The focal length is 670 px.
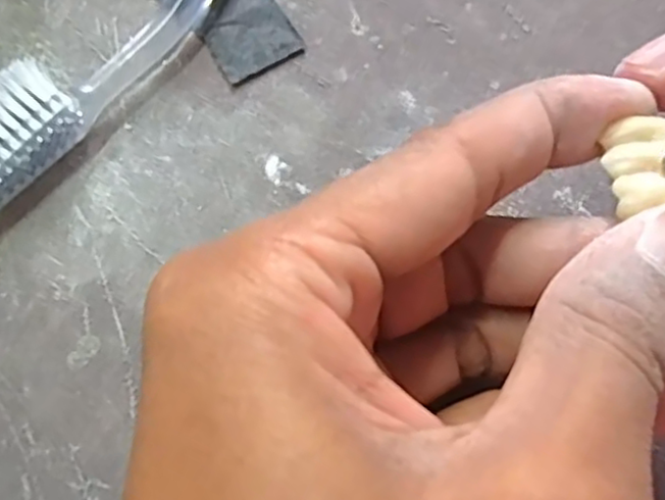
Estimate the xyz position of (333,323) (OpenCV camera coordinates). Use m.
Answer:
(0.000, 0.010, 0.087)

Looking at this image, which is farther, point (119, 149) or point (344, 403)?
point (119, 149)

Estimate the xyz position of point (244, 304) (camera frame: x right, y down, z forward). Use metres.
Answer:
(-0.011, 0.007, 0.085)

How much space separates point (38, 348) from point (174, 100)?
0.06 metres

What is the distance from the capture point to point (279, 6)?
165mm

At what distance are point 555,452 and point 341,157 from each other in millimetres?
94

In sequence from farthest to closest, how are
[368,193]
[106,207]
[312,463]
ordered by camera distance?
[106,207]
[368,193]
[312,463]

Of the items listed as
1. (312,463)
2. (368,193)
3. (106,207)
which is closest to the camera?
(312,463)

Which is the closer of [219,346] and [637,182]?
[219,346]

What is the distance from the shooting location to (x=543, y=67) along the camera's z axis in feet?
0.55

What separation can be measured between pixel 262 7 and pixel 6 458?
0.12 meters

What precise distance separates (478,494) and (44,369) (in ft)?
0.32

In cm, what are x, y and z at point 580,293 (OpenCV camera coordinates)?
(3.5, 0.6, 9.7)

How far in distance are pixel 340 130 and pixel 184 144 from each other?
0.04 metres

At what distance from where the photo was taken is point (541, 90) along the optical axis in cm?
11.7

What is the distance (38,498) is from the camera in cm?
12.7

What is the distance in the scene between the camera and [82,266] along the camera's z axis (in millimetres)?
142

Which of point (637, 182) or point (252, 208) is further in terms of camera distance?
point (252, 208)

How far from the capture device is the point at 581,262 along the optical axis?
0.333 ft

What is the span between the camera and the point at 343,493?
69 mm

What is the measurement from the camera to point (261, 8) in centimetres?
16.3

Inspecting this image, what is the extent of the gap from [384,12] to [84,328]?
10.2 cm

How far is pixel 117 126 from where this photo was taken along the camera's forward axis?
0.15 metres
